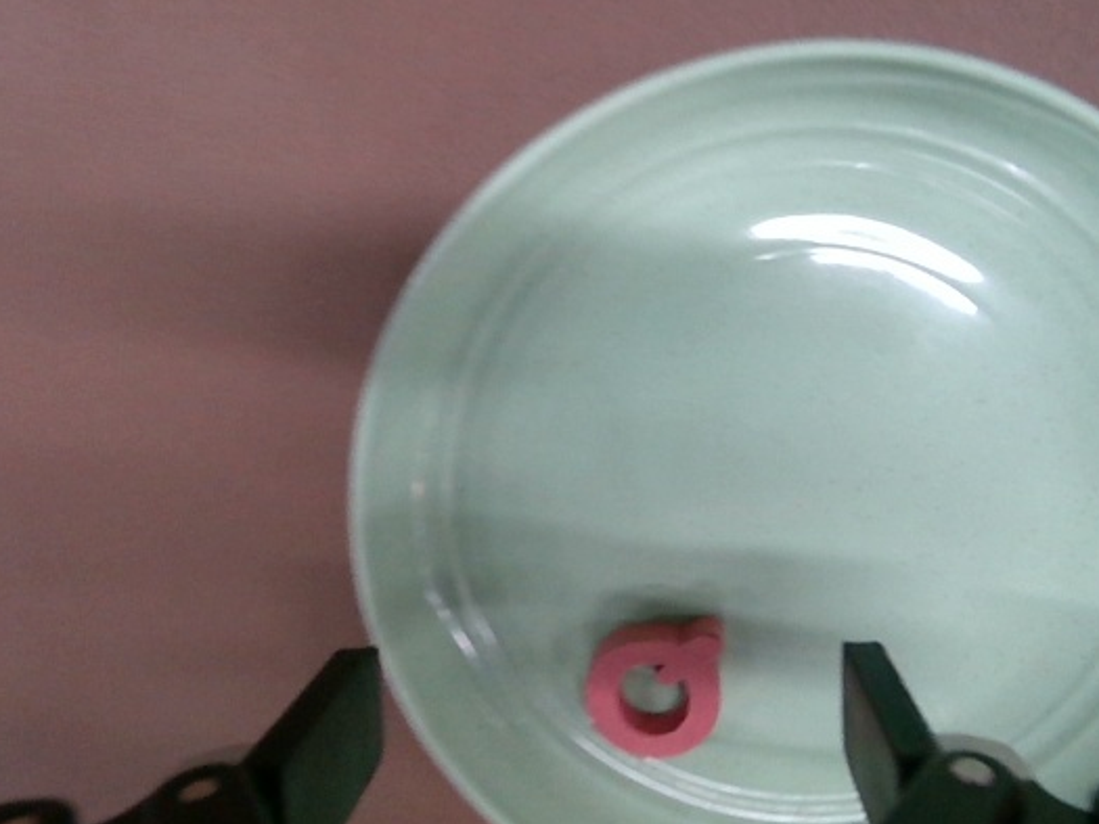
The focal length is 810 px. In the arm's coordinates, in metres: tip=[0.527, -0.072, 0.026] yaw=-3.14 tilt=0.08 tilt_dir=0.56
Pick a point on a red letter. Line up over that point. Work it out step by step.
Red letter: pixel (656, 689)
Spot straight below the gripper: (626, 597)
Offset right in the image ~ 0.007 m
Offset up in the image ~ -0.023 m
Image right, in the arm's axes = (cos(yaw), sin(yaw)) = (cos(-3.14), sin(-3.14)) = (-1.000, -0.002)
Image up, in the arm's axes = (-sin(yaw), cos(yaw)) = (0.002, -1.000)
Move = offset right * image right + offset up * image up = 0.007 * (-1.000, -0.002) + (-0.023) * (0.002, -1.000) = (-0.007, 0.023) m
Target = tip + move = (0.527, -0.072) + (-0.007, 0.023) = (0.520, -0.049) m
Length of the move = sqrt((-0.007)**2 + 0.023**2) = 0.024 m
Lined up before the move (within 0.02 m)? 0.024 >= 0.02, so no
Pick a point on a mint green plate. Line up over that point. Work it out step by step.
Mint green plate: pixel (827, 387)
Spot straight below the gripper: (626, 597)
Offset right in the image ~ 0.047 m
Offset up in the image ~ 0.051 m
Image right, in the arm's axes = (cos(yaw), sin(yaw)) = (cos(-3.14), sin(-3.14)) = (-1.000, -0.002)
Image up, in the arm's axes = (-sin(yaw), cos(yaw)) = (0.002, -1.000)
Move = offset right * image right + offset up * image up = 0.047 * (-1.000, -0.002) + 0.051 * (0.002, -1.000) = (-0.047, -0.051) m
Target = tip + move = (0.527, -0.072) + (-0.047, -0.051) = (0.480, -0.123) m
Length of the move = sqrt((-0.047)**2 + (-0.051)**2) = 0.069 m
Lined up before the move (within 0.02 m)? 0.069 >= 0.02, so no
